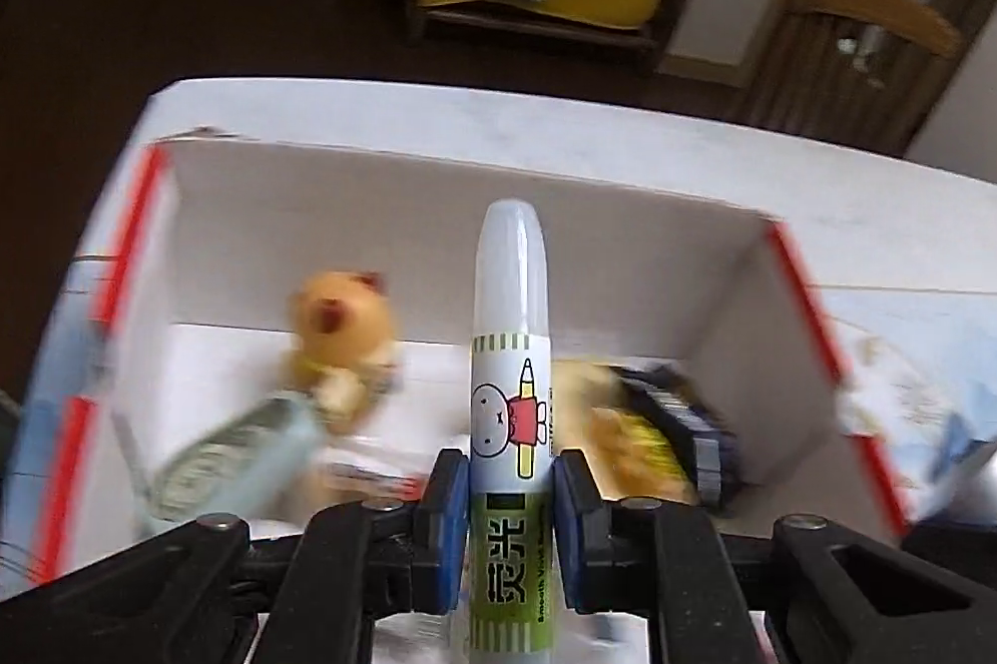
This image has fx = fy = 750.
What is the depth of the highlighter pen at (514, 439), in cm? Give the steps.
True size ≈ 1.7 cm
Opposite edges: (470, 439), (553, 439)
Size in pixels = 553 - 470 = 83 px
Depth = focal length · true size / size in pixels = 750 · 1.7 / 83 = 15.4 cm
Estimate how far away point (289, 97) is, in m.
0.49
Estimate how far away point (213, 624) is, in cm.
7.5
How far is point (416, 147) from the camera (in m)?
0.49
